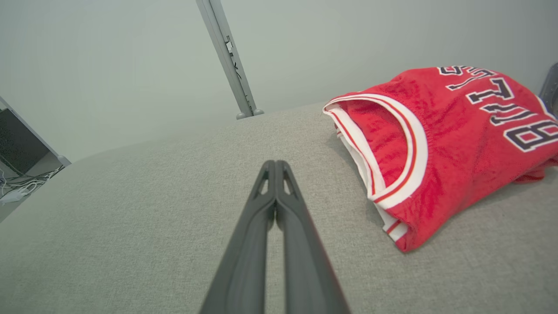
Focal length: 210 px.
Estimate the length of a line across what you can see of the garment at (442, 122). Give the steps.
Physical size ≈ 15.8 cm
Opposite edges: (416, 69), (481, 197)
Size in the image = √((481 − 416)² + (197 − 69)²) = 144 px
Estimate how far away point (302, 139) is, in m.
0.35
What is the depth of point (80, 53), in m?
0.72
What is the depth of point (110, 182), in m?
0.41
